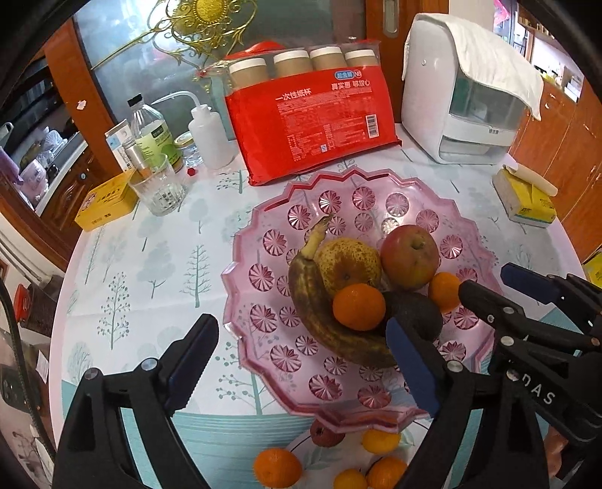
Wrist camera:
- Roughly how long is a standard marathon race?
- About 42 kilometres (26 miles)
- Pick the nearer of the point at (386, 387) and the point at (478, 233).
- The point at (386, 387)
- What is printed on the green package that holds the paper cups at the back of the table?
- The package holding the paper cups is red, not green, and it has white printed text on it.
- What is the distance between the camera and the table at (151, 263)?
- 0.306 meters
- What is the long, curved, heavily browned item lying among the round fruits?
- An overripe banana
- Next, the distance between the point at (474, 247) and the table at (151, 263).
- 0.437 meters
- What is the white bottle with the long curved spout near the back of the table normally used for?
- It is normally used for squeezing or dispensing liquid through its spout.
